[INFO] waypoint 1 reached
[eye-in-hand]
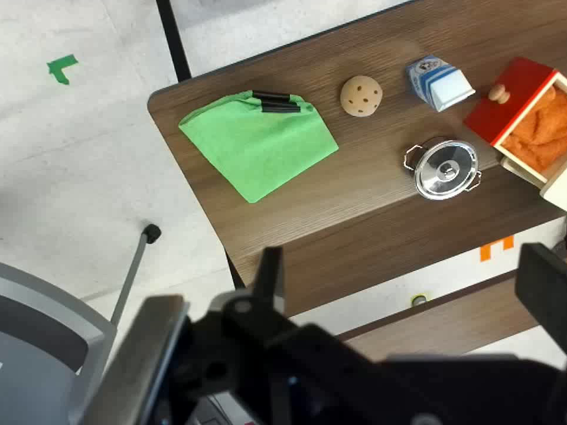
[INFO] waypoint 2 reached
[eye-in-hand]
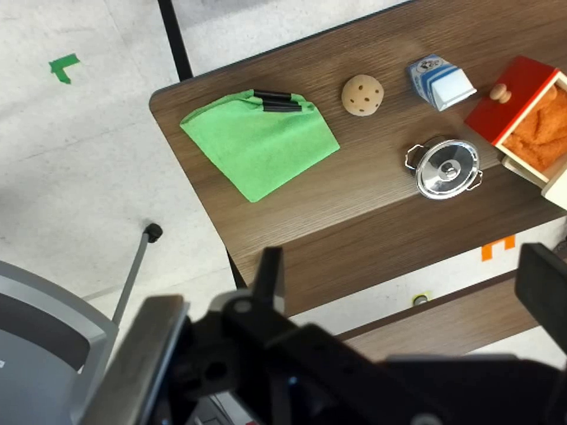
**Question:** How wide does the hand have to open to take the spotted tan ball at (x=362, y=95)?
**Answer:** 5.0 centimeters

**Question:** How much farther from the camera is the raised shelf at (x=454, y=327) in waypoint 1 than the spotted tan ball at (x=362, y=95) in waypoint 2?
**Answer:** 32.4 centimeters

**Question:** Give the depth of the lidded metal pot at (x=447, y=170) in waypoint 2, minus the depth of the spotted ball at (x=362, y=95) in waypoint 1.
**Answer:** 11.6 centimeters

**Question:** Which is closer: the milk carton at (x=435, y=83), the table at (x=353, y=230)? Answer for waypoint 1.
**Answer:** the milk carton

